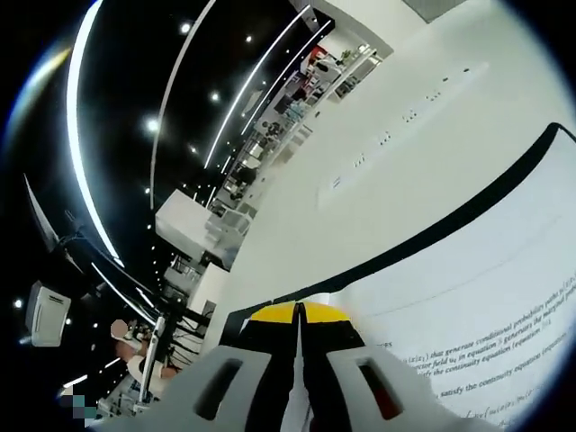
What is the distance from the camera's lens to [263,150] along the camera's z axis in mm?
4713

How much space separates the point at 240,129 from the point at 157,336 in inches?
210.19

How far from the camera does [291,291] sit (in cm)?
18.1

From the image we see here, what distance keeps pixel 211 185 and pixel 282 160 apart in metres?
2.95

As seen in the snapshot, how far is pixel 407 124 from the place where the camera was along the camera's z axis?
155 mm

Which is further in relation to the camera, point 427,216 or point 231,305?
point 231,305

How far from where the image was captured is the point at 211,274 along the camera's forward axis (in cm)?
173.2

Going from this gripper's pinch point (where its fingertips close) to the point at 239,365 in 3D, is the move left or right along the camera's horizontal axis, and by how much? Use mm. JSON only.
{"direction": "left", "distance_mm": 24}

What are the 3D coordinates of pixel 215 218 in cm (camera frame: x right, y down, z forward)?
(-160.1, -3.9, 360.2)

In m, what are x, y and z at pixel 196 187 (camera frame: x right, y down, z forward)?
(-2.670, -0.883, 4.624)

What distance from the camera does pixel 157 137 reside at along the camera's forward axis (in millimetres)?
2363

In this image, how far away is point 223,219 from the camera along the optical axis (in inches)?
129.01

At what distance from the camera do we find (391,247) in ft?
0.35

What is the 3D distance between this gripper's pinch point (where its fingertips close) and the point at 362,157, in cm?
17.6

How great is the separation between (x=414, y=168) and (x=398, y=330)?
0.375ft

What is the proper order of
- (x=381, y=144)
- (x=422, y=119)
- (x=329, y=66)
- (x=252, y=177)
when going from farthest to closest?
(x=252, y=177) → (x=329, y=66) → (x=381, y=144) → (x=422, y=119)

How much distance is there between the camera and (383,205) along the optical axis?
133 mm

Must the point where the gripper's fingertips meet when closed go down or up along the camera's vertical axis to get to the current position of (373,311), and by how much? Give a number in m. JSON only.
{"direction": "up", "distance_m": 0.018}

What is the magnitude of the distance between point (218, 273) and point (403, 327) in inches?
77.83

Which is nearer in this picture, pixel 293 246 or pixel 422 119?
pixel 422 119

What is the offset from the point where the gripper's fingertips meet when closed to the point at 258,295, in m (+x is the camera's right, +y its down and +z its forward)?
(-0.055, 0.044, 0.122)

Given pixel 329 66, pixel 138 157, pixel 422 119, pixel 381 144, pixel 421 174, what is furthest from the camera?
pixel 329 66

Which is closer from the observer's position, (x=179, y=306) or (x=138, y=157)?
(x=179, y=306)

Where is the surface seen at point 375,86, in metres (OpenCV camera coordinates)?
(0.188, -0.311, 0.334)

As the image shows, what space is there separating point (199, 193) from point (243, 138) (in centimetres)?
193.6

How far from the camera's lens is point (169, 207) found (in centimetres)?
391.8

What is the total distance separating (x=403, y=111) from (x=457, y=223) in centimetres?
17.7
